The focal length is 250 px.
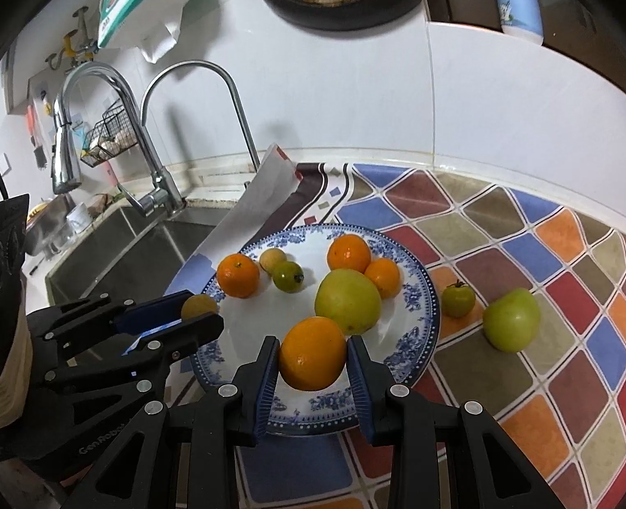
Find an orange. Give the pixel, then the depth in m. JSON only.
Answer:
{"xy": [312, 353], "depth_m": 0.105}

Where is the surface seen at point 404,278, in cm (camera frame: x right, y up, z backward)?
(8.2, -2.0, -21.7)

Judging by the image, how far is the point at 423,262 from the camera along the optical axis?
23.9cm

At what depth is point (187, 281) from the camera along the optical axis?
0.284 m

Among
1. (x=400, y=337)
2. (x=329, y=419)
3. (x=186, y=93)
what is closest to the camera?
(x=329, y=419)

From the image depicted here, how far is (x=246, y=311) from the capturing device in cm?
22.7

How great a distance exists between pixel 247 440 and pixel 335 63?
1.252ft

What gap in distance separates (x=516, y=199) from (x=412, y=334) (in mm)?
237

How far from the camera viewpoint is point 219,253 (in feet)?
1.007

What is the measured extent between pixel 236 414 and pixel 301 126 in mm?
388

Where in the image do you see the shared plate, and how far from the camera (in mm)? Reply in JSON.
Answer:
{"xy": [416, 353], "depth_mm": 159}

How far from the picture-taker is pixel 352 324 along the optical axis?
167 millimetres

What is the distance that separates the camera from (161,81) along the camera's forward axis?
15.12 inches

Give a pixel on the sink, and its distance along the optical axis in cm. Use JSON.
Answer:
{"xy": [115, 246], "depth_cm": 47.0}

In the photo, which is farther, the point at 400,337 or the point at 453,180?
the point at 453,180

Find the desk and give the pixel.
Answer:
(556, 386)

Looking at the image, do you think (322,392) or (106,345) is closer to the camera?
(322,392)

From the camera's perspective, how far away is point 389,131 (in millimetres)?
310

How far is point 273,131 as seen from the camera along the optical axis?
1.273ft

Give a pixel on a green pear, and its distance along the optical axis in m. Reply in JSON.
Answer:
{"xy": [347, 300], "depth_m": 0.168}

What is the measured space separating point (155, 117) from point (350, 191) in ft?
1.679

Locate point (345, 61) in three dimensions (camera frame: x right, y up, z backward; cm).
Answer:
(4.2, 25.7, -26.3)
